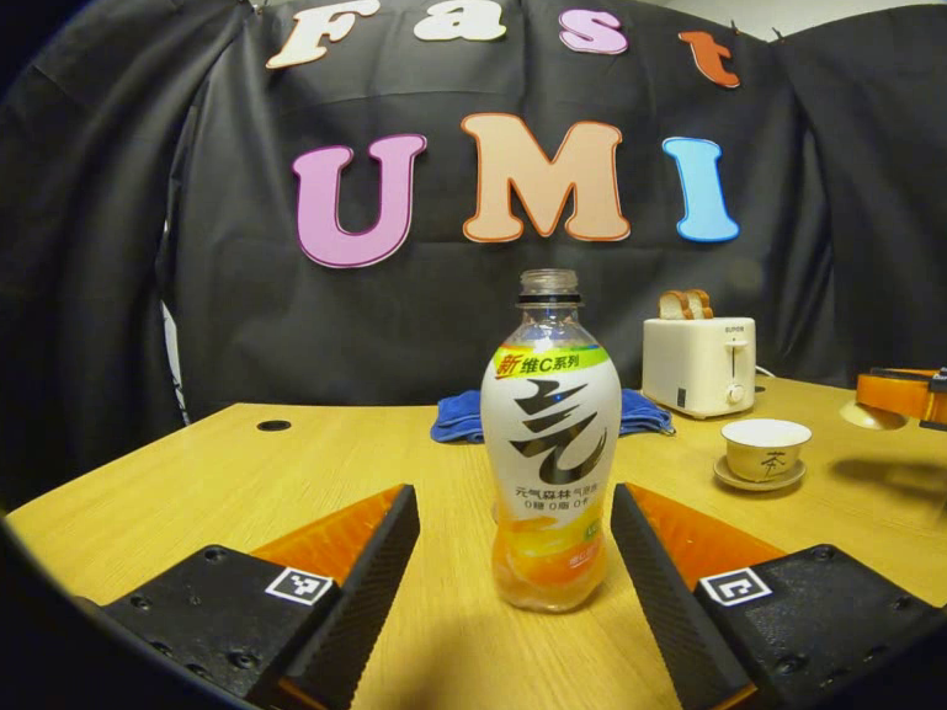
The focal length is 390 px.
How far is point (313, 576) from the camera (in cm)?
6.8
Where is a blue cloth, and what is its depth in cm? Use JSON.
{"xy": [455, 426], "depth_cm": 51.3}
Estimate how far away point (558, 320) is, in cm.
17.9
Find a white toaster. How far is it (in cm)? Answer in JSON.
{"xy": [696, 350], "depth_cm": 55.9}
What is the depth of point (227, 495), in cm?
27.2
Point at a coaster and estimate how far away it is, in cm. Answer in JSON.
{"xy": [723, 469], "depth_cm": 31.5}
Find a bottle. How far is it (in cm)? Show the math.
Position in the image: (548, 386)
Edge pixels: (484, 440), (616, 440)
Size in pixels = 616 - 484 = 132 px
Real size ~ 5.8 cm
Depth = focal length * real size / size in pixels = 390 * 5.8 / 132 = 17.1 cm
